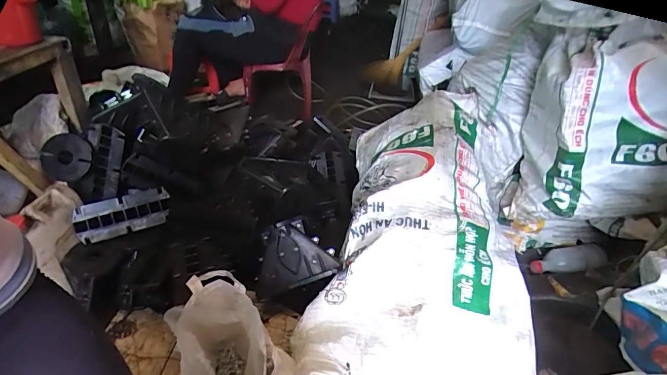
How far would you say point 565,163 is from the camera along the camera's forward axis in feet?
3.388

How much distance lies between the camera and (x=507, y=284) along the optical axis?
83.1cm

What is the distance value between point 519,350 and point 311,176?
728mm

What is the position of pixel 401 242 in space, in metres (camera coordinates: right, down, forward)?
(0.151, 0.123, 0.862)

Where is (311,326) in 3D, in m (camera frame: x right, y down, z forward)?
(-0.046, 0.297, 0.834)

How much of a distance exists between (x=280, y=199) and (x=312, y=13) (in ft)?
4.953

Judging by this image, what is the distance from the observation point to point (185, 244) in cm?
93.2

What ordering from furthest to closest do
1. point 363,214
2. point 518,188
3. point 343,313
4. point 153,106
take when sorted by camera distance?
1. point 518,188
2. point 153,106
3. point 363,214
4. point 343,313

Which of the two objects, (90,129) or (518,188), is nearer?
(90,129)

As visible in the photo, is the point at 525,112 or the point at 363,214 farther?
the point at 525,112

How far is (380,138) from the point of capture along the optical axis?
123.2 centimetres

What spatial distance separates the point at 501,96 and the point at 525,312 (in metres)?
0.760

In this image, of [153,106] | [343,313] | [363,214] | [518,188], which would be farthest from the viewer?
[518,188]

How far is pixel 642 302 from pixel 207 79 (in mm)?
2393

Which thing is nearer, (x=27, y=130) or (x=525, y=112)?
(x=27, y=130)

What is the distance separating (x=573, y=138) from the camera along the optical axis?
1004 mm

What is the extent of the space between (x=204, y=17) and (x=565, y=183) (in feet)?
5.832

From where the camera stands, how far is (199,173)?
1.040m

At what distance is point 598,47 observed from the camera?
3.133ft

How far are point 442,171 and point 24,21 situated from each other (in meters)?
1.062

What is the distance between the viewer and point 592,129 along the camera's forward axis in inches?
38.95

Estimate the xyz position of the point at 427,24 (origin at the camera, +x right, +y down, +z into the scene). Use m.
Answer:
(0.608, -1.054, 2.524)

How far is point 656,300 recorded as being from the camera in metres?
0.727
